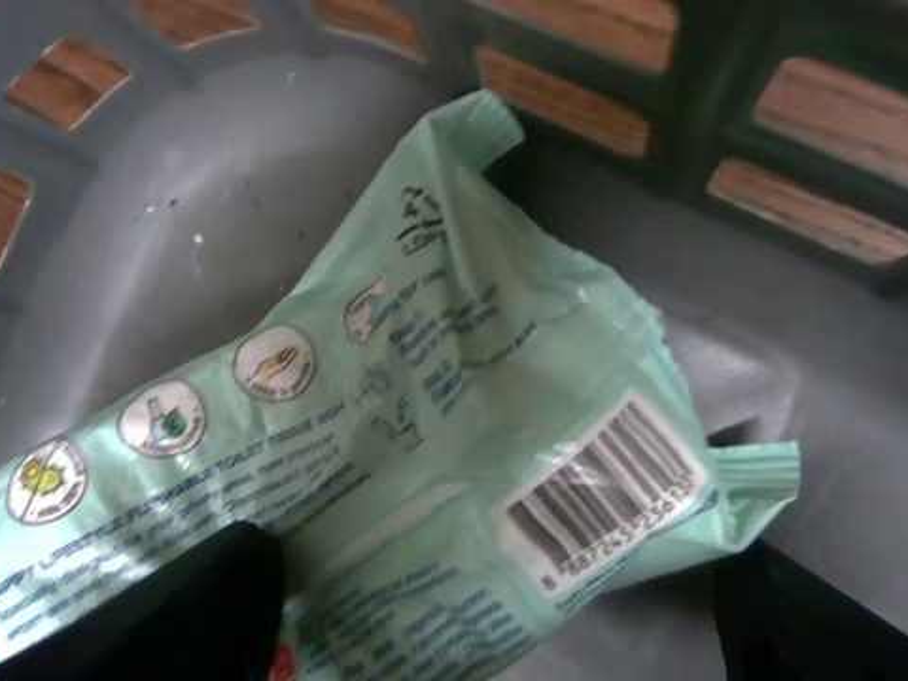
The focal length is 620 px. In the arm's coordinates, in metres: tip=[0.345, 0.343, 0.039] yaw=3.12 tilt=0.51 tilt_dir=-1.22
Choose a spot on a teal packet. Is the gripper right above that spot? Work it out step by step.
Teal packet: pixel (443, 424)
Going straight down, the gripper lands at: (487, 559)
Gap right in the picture ≈ -0.004 m
Gap up in the picture ≈ 0.022 m
Picture right, in the arm's axes = (cos(yaw), sin(yaw)) = (cos(3.12), sin(3.12)) = (-1.000, 0.022)
Picture up, in the arm's axes = (-sin(yaw), cos(yaw)) = (-0.022, -1.000)
Move = gap right * picture right + gap up * picture up = -0.004 * (-1.000, 0.022) + 0.022 * (-0.022, -1.000) = (0.004, -0.022) m
New position = tip + move = (0.345, 0.343) + (0.004, -0.022) = (0.349, 0.321) m
Distance to move = sqrt(0.004^2 + (-0.022)^2) = 0.022 m
Lined up (within 0.02 m)? 0.022 >= 0.02, so no
